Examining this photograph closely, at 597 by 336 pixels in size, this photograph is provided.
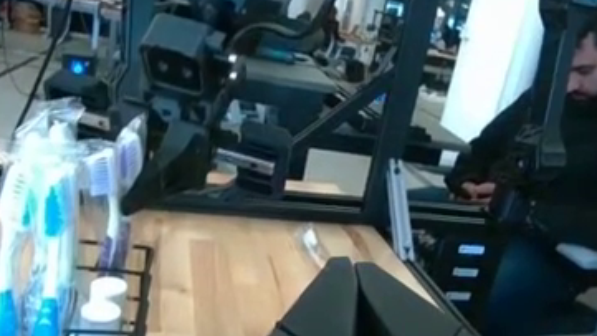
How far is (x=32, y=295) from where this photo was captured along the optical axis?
0.266 metres

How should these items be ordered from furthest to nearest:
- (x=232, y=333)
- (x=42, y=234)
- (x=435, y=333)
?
(x=232, y=333) > (x=42, y=234) > (x=435, y=333)

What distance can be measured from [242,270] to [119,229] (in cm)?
26.8

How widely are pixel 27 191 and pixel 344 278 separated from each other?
21.1 centimetres

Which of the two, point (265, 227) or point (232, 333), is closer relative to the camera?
point (232, 333)

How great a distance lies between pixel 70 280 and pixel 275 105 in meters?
0.910

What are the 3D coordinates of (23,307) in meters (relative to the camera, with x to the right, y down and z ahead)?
(-0.139, 0.070, 0.268)

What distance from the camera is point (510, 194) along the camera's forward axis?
851mm

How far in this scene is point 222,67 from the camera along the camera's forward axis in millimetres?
390

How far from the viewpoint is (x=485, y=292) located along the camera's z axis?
0.869 metres

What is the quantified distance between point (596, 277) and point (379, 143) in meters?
0.842

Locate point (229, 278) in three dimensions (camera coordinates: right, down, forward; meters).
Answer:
(-0.076, 0.121, 0.580)

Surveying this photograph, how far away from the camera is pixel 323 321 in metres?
0.077

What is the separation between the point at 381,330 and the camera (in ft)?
0.257

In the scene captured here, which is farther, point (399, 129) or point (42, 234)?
point (399, 129)

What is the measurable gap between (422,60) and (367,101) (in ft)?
0.305

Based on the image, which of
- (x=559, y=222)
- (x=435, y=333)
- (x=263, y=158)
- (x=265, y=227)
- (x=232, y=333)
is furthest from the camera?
(x=559, y=222)

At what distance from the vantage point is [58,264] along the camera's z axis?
0.263 m

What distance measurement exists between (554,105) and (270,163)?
57.4 cm

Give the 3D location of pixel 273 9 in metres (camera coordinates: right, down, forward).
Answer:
(-0.019, -0.121, 0.416)

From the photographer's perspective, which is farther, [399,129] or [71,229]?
[399,129]

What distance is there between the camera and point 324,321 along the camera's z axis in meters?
0.077

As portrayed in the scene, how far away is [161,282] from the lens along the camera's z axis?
1.806ft
